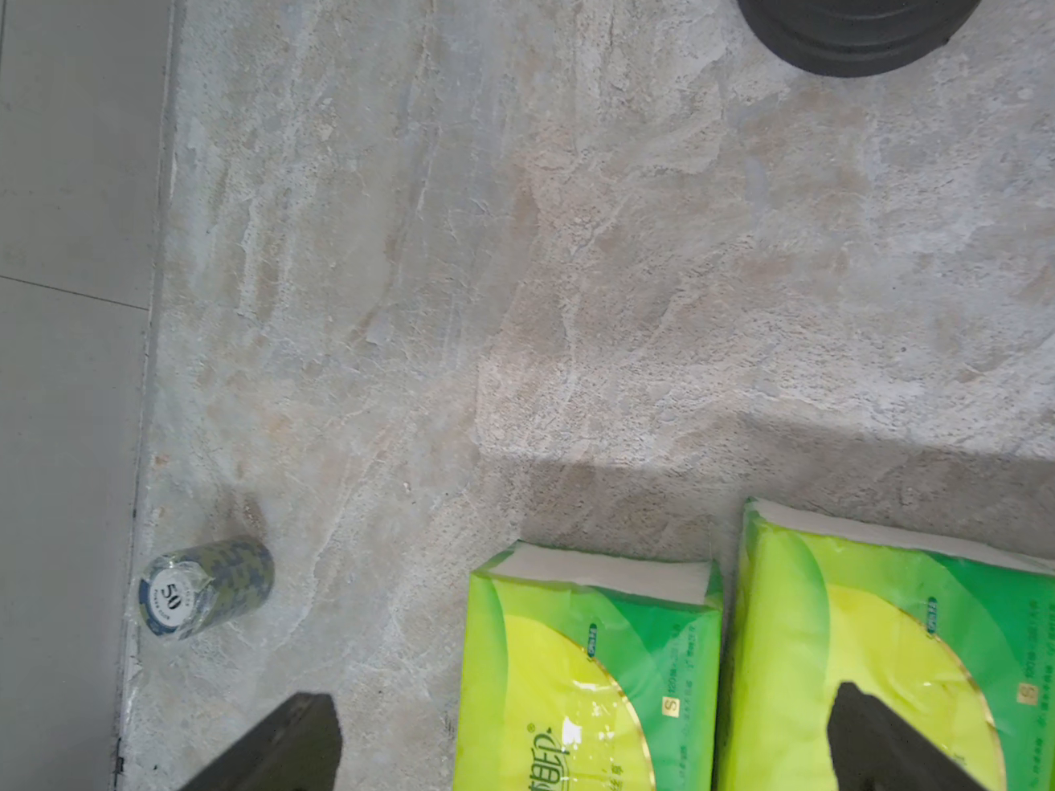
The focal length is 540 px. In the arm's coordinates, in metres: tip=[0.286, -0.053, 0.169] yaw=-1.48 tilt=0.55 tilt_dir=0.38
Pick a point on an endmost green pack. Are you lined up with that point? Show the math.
Endmost green pack: pixel (594, 633)
Going straight down, the gripper lands at: (647, 544)
Gap right in the picture ≈ -0.015 m
Gap up in the picture ≈ -0.018 m
Picture right, in the arm's axes = (cos(yaw), sin(yaw)) = (cos(-1.48), sin(-1.48)) = (0.091, -0.996)
Picture up, in the arm's axes = (-sin(yaw), cos(yaw)) = (0.996, 0.091)
Move = gap right × picture right + gap up × picture up = -0.015 × (0.091, -0.996) + (-0.018) × (0.996, 0.091) = (-0.019, 0.013) m
Goal = tip + move = (0.286, -0.053) + (-0.019, 0.013) = (0.267, -0.040) m
Length of the move = √((-0.019)² + 0.013²) = 0.023 m
Lined up (within 0.02 m)? 0.023 ≥ 0.02, so no
